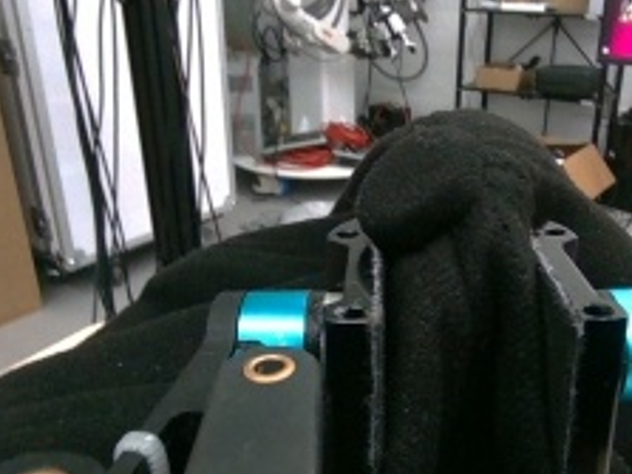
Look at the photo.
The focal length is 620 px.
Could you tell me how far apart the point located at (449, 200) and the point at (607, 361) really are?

Straight-line distance, the point located at (449, 200) to the point at (607, 361): 4cm.

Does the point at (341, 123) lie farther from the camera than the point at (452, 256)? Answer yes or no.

Yes.

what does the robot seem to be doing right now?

It looks like it's gripping and handling a piece of black fabric.

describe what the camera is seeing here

A gripper with black jaws and teal parts pinches a bunch of dark fabric, with a cluttered workshop of shelves, cables and a white table behind it.

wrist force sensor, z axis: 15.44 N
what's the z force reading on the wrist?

15.44 N

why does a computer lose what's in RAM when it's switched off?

Because RAM is volatile and needs power to hold its data.

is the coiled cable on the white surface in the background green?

No, the coiled cable back there is red.

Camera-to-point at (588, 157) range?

From the lens, the point at (588, 157) is about 247cm away.

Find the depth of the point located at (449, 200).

Measured from the camera, the point located at (449, 200) is 10cm away.

